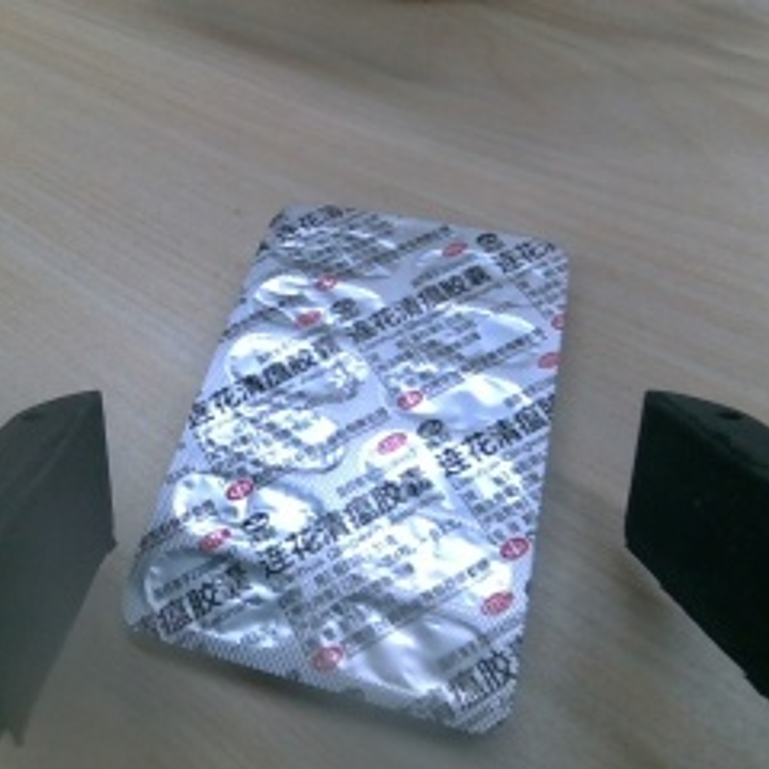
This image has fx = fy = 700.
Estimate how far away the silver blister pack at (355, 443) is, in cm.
11.2
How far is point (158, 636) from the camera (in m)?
0.10
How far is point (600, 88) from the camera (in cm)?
16.1
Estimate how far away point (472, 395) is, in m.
0.11
